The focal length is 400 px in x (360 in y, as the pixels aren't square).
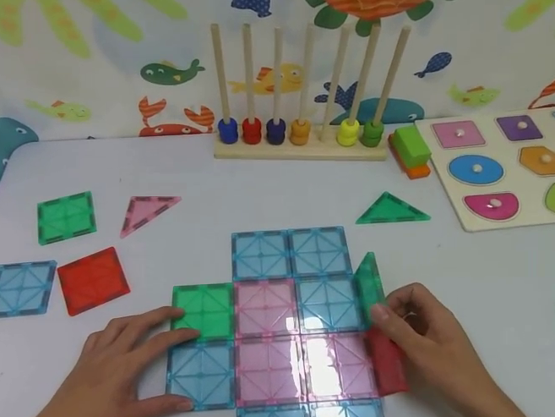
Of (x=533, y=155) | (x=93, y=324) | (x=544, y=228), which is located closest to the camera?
(x=93, y=324)

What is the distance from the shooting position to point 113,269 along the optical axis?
50.3 cm

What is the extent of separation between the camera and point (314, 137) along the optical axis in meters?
0.612

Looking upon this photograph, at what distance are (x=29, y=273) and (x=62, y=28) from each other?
0.336 m

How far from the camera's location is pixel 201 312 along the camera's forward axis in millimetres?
473

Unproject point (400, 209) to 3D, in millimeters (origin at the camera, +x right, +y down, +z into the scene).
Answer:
(169, 2, 550)

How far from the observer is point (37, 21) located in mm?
440

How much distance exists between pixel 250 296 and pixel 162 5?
38.6 cm

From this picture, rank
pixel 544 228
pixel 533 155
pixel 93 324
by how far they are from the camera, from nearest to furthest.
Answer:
1. pixel 93 324
2. pixel 544 228
3. pixel 533 155

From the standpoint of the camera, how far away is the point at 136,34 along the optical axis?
46.8 centimetres

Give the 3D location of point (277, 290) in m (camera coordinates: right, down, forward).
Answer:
(0.000, 0.112, 0.487)

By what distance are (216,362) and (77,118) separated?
17.35 inches

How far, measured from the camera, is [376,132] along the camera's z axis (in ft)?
1.917

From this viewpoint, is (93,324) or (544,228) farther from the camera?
(544,228)

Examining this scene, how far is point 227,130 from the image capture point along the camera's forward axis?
591 mm

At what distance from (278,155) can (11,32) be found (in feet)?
1.239

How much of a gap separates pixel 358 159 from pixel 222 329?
13.25 inches

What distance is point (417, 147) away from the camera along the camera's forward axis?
56.7 cm

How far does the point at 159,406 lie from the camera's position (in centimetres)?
39.2

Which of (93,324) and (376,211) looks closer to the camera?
(93,324)

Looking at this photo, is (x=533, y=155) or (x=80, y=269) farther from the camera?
(x=533, y=155)

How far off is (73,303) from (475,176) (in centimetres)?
57.2

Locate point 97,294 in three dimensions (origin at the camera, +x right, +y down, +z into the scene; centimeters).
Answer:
(-22.2, 11.7, 48.1)
